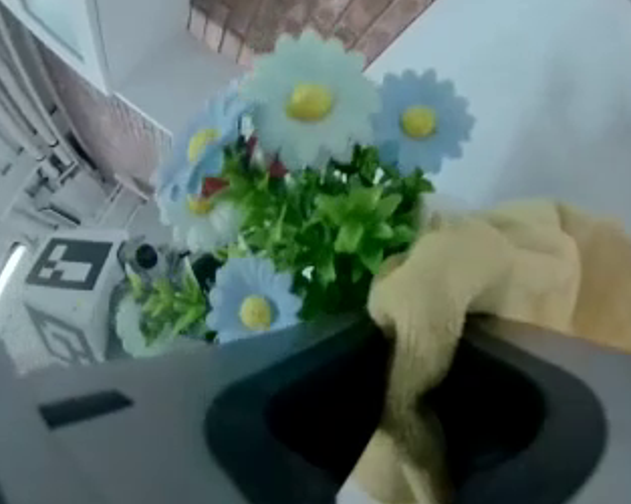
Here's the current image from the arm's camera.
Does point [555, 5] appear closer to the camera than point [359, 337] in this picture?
No

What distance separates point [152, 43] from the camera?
587 millimeters

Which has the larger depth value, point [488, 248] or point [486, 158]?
Point [486, 158]

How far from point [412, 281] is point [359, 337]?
23 millimeters

